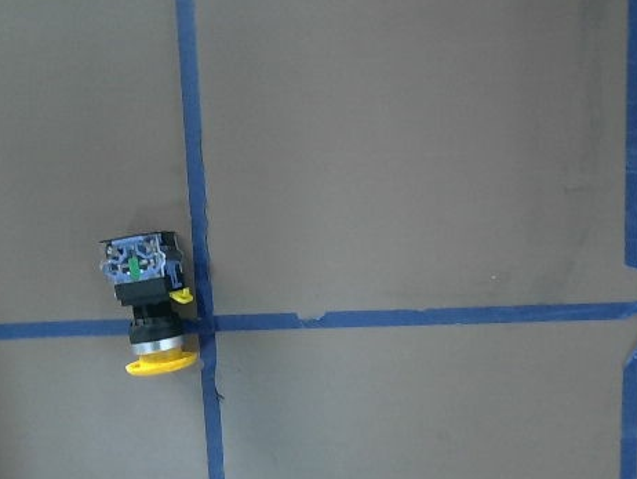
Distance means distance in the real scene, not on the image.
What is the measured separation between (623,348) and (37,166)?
0.348 metres

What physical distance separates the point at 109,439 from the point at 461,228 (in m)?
0.245

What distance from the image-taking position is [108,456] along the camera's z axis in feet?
1.278

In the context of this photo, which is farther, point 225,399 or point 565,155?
point 225,399

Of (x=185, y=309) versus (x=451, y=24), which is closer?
(x=451, y=24)

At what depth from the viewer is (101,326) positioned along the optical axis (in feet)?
1.256

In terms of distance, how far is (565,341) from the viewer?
351 millimetres

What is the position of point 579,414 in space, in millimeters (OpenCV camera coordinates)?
(149, 100, 353)

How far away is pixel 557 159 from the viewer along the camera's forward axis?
1.125 ft

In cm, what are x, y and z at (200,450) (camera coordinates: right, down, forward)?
(-7.1, 12.7, 38.2)

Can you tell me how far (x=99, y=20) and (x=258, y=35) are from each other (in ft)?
0.292

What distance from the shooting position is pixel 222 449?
380mm

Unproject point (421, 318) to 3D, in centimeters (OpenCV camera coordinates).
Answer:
(5.8, 4.5, 35.9)

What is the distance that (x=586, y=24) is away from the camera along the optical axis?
1.100 ft

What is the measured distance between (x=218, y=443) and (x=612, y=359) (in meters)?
0.234

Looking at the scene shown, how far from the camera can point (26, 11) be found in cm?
37.0

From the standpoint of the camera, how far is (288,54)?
13.99 inches

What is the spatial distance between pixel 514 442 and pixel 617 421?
0.058 m

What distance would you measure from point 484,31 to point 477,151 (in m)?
0.063

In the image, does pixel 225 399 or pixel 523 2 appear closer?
pixel 523 2

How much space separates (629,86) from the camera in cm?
33.6
